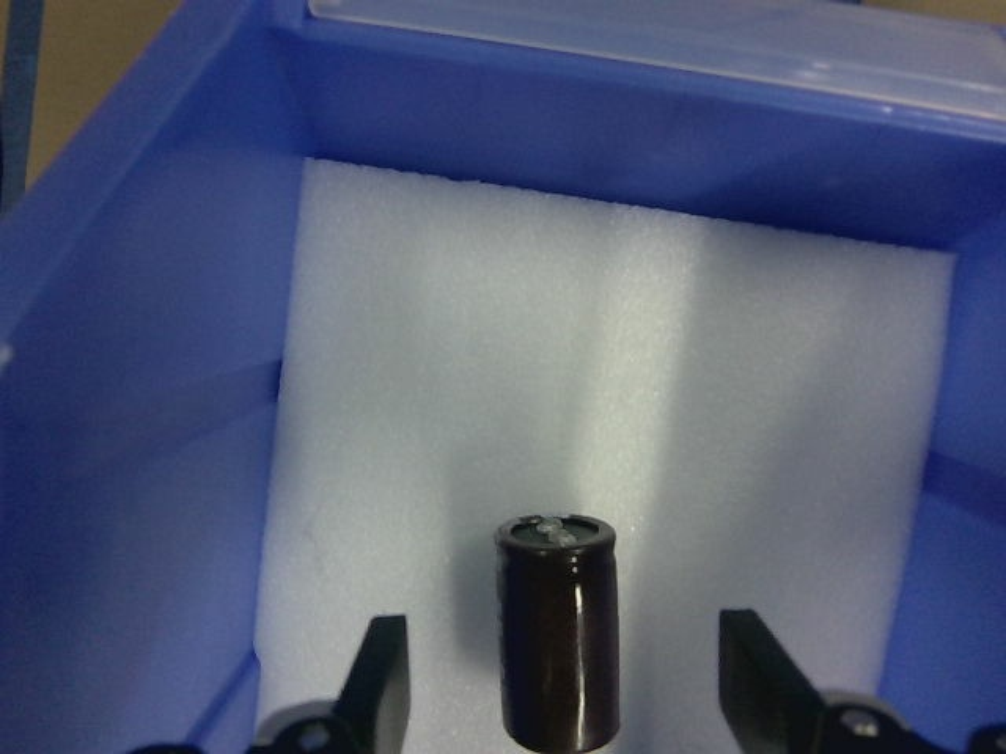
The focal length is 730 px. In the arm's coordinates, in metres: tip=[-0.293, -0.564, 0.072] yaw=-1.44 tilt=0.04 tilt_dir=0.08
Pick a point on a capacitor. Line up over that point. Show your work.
Capacitor: pixel (557, 652)
Spot straight below the gripper: (555, 612)
Error right in the image ≈ 0.000 m
Error up in the image ≈ -0.010 m
Image right, in the arm's axes = (cos(yaw), sin(yaw)) = (cos(-1.44), sin(-1.44)) = (0.130, -0.991)
Image up, in the arm's axes = (-sin(yaw), cos(yaw)) = (0.991, 0.130)
Move = error right × image right + error up × image up = 0.000 × (0.130, -0.991) + (-0.010) × (0.991, 0.130) = (-0.010, -0.001) m
Goal = tip + move = (-0.293, -0.564) + (-0.010, -0.001) = (-0.303, -0.565) m
Length of the move = √((-0.010)² + (-0.001)²) = 0.010 m
Lined up before the move (within 0.02 m)? 0.010 < 0.02, so yes
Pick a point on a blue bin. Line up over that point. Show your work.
Blue bin: pixel (140, 393)
Spot straight below the gripper: (555, 612)
Error right in the image ≈ -0.078 m
Error up in the image ≈ 0.059 m
Image right, in the arm's axes = (cos(yaw), sin(yaw)) = (cos(-1.44), sin(-1.44)) = (0.130, -0.991)
Image up, in the arm's axes = (-sin(yaw), cos(yaw)) = (0.991, 0.130)
Move = error right × image right + error up × image up = -0.078 × (0.130, -0.991) + 0.059 × (0.991, 0.130) = (0.048, 0.085) m
Goal = tip + move = (-0.293, -0.564) + (0.048, 0.085) = (-0.245, -0.479) m
Length of the move = √(0.048² + 0.085²) = 0.098 m
Lined up before the move (within 0.02 m)? 0.098 ≥ 0.02, so no
